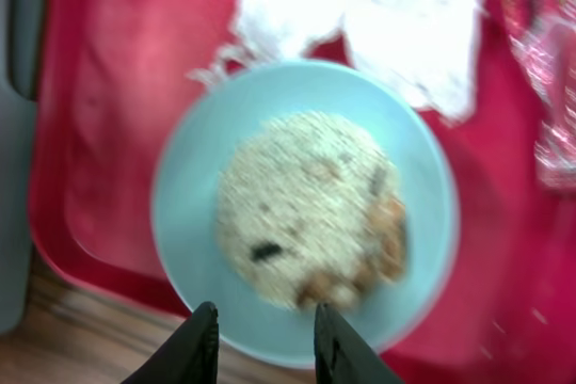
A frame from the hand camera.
### In the wrist-mounted camera's picture, how far above or below the tool's aim does the bowl at (280, 90) appear?
A) down 0.047 metres B) up 0.047 metres
B

### how far is the hand from the red snack wrapper at (557, 28) at the finger tips
A) 0.023 metres B) 0.163 metres C) 0.084 metres D) 0.044 metres
B

### Tell me the distance from the camera to the bowl at (280, 90).
A) 0.157 metres B) 0.265 metres
A

### what sideways move puts the gripper in line with the bowl at (280, 90)?
Right 0.006 metres

